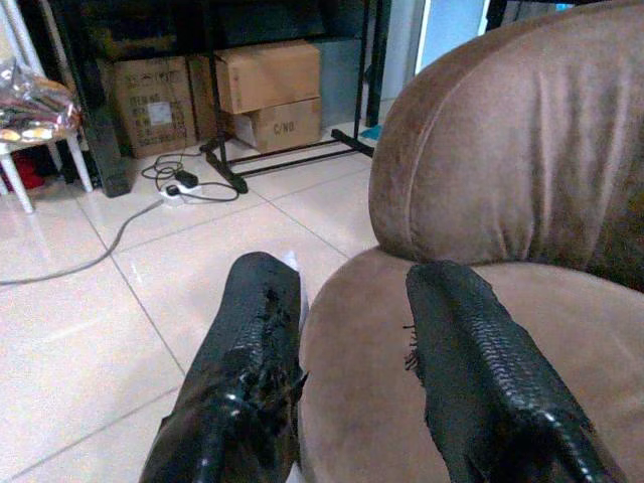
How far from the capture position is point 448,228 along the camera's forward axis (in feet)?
1.74

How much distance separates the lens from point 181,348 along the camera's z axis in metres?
0.88

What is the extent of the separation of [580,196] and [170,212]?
1184 mm

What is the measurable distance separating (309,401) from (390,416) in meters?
0.08

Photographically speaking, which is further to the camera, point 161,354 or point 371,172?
point 161,354

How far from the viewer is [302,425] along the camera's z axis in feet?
1.26

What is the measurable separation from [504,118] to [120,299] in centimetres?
93.3

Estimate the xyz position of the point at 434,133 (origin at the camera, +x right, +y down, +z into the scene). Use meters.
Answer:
(0.135, -0.127, 0.496)

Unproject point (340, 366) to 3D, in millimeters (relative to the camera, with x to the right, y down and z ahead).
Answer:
(18, 130, 410)

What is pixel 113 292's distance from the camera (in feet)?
3.37

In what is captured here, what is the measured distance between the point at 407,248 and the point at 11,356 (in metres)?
0.86

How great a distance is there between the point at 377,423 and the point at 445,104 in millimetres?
368

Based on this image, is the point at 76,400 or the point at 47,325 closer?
the point at 76,400

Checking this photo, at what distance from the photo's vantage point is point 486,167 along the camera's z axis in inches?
20.17

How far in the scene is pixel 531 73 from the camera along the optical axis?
1.648 feet

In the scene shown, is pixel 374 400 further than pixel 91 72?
No

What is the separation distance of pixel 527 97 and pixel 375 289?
11.94 inches

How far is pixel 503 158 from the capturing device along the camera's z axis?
0.51 m

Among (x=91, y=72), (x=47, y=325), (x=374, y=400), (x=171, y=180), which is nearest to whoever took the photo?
(x=374, y=400)

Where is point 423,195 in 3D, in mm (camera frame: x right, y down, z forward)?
(126, -52, 513)

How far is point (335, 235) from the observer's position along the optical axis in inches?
50.08

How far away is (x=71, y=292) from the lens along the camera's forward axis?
1024 millimetres

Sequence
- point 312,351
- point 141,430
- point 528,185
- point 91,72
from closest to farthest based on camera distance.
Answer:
point 312,351
point 528,185
point 141,430
point 91,72
